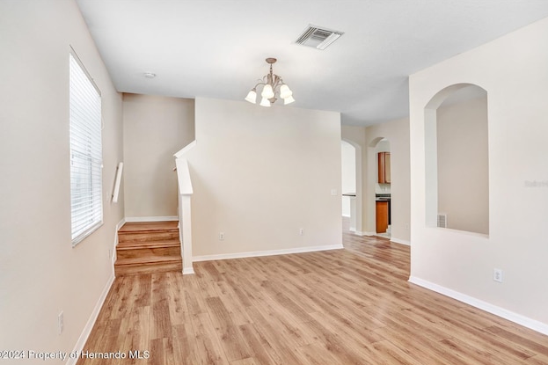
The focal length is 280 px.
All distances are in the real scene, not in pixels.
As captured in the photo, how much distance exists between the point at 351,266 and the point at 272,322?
2155mm

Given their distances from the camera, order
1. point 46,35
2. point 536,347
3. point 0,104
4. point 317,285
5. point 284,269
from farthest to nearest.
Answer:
point 284,269
point 317,285
point 536,347
point 46,35
point 0,104

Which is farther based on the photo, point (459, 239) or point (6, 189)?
point (459, 239)

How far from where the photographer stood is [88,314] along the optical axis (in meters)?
2.39

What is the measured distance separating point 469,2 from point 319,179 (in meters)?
3.64

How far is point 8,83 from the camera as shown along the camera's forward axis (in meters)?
1.22

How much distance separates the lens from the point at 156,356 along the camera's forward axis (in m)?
2.04

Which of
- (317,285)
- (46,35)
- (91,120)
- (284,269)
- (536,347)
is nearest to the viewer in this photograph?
(46,35)

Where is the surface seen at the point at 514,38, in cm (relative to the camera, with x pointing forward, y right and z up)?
(258, 219, 131)

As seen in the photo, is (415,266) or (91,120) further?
(415,266)

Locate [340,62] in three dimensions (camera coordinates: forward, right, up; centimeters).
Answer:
(323, 76, 137)

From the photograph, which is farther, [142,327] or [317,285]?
[317,285]

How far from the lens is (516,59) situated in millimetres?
2568

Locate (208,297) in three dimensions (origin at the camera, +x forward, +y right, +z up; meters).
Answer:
(3.13, -0.72, -1.28)

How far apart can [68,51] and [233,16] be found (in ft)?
4.12

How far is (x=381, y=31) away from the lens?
258 centimetres

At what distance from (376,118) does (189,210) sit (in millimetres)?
4260

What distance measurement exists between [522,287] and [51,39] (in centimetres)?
406

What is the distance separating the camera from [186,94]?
4431 mm

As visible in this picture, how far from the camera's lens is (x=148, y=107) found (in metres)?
5.33

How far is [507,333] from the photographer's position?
7.66 feet

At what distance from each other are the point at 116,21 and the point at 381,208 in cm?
646

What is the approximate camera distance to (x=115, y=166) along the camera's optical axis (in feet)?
13.7
